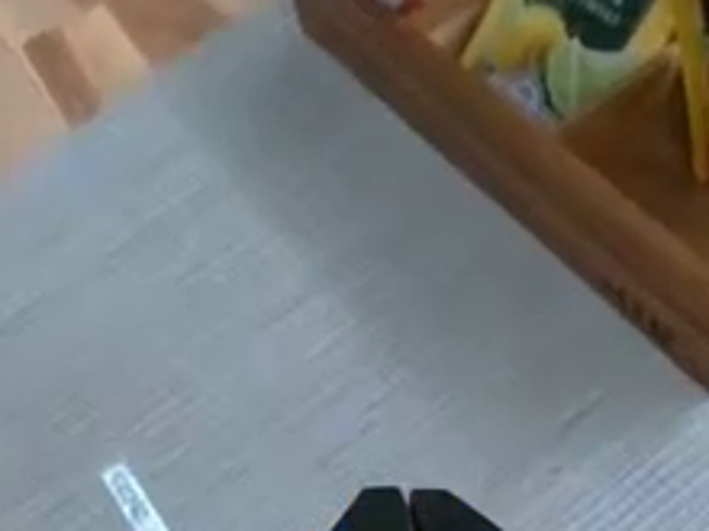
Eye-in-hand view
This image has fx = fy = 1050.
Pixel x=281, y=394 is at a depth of 0.352 m.
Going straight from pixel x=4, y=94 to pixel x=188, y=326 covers 0.174 m.
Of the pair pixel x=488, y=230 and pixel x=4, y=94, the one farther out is pixel x=4, y=94.
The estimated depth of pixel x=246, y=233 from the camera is 0.399 m.
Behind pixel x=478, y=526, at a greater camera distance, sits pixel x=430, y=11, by 0.289 m.
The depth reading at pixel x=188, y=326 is 0.379 m.
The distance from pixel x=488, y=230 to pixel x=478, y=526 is 0.285 m.
